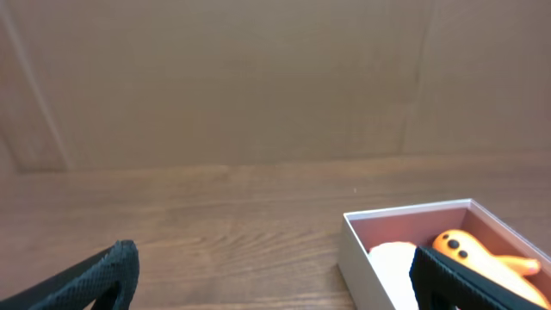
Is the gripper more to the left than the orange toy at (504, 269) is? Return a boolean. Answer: true
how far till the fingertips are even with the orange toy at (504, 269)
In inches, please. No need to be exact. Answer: The forward offset of the orange toy at (504, 269) from the gripper's fingertips along the gripper's axis is 6 in.
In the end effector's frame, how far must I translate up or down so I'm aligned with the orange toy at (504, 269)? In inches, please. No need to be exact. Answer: The up/down move of the end effector in its own frame that lines it up with the orange toy at (504, 269) is 7 in down.
